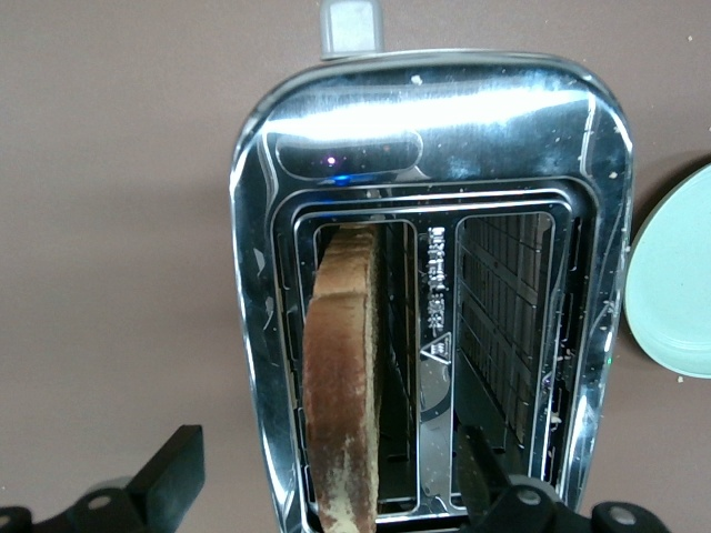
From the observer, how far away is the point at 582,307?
16.8cm

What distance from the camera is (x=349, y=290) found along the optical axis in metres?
0.143

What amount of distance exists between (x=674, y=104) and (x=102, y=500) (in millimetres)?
415

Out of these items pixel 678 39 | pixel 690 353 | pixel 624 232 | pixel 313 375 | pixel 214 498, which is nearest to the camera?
pixel 313 375

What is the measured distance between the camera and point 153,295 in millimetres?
349

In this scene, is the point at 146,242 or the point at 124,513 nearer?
the point at 124,513

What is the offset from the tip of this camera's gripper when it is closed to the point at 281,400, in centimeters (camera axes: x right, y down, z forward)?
(-2.1, -1.0, 0.9)

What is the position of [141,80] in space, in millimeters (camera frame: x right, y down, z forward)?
(-152, -134, 299)

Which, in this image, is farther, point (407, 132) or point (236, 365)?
point (236, 365)

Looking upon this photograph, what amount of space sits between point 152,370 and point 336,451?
30.0 centimetres

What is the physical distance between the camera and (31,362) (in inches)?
14.23

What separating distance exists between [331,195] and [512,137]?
0.064 metres

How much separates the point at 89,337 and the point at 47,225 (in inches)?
3.77

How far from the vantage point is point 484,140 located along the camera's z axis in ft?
0.474

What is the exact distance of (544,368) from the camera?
17.9cm

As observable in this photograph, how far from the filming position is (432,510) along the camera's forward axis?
0.200 m

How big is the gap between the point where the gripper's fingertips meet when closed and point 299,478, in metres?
0.037

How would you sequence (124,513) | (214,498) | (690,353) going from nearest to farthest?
(124,513)
(690,353)
(214,498)

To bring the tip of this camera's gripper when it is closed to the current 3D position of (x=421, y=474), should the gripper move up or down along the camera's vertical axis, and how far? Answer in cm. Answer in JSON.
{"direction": "down", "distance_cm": 2.9}

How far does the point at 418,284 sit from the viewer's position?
16.2cm

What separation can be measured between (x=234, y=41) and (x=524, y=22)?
0.203m

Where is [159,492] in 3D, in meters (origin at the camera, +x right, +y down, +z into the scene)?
(-0.055, 0.061, 0.118)

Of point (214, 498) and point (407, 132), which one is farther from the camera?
point (214, 498)

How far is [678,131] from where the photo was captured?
1.082ft

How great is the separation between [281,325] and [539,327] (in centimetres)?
10.4

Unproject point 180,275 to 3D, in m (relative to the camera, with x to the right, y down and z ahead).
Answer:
(-0.143, 0.004, 0.344)

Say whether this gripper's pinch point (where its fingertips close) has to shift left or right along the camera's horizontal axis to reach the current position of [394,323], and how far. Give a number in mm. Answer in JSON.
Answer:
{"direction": "right", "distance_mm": 25}
